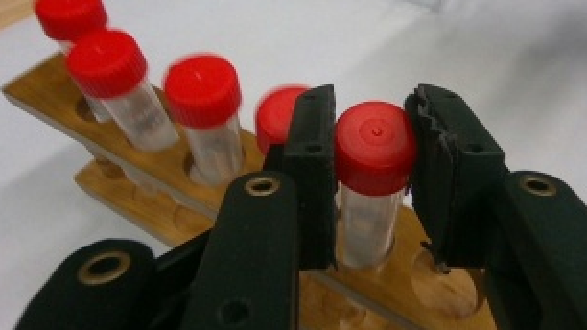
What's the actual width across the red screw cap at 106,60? The red screw cap at 106,60: about 0.020 meters.
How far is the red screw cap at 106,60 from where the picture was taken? About 0.123 meters from the camera.
